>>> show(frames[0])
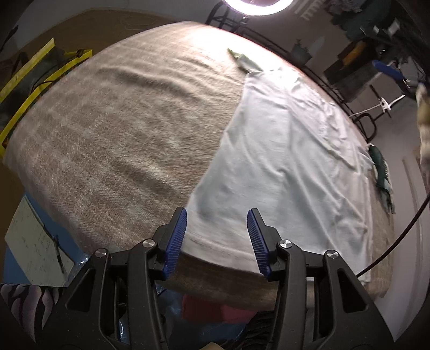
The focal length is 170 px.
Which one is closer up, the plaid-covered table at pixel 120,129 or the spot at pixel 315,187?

The plaid-covered table at pixel 120,129.

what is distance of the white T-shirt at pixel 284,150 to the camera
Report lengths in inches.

8.4 inches.

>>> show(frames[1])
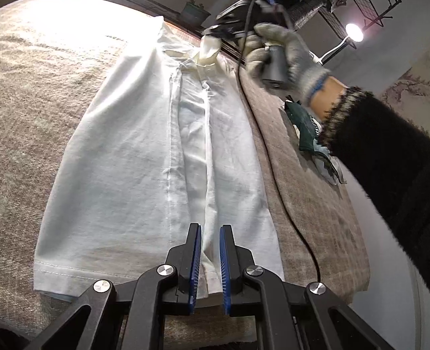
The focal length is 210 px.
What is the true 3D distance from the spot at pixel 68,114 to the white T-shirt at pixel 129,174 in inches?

3.4 inches.

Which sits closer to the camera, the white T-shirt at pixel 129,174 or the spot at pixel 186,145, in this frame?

The white T-shirt at pixel 129,174.

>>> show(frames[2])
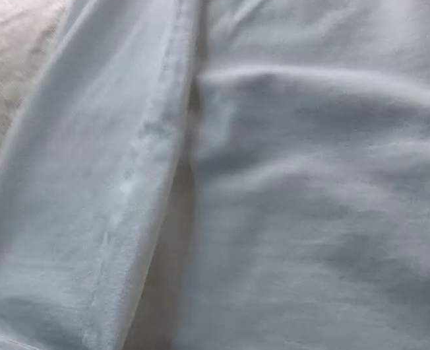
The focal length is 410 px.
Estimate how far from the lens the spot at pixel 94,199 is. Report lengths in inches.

6.0 inches.

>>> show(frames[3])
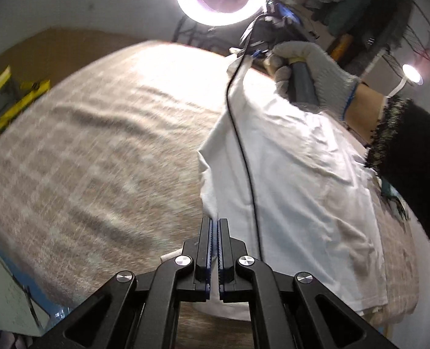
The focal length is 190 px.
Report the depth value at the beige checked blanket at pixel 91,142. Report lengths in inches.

7.1 inches.

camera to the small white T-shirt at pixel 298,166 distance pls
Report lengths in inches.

11.0 inches.

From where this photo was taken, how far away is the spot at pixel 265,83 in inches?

18.6 inches.

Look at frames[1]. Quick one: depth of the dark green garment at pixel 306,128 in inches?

19.6 inches.

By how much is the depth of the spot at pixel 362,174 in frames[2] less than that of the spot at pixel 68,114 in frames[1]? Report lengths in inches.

1.4 inches.

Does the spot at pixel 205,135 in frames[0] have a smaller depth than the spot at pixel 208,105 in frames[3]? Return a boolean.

True

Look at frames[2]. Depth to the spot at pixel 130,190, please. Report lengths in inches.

5.6 inches.

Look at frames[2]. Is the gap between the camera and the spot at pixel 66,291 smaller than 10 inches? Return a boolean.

True

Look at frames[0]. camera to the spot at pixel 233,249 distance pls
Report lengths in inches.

5.3 inches.

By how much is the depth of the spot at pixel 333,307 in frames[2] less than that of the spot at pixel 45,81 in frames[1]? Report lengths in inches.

1.8 inches.

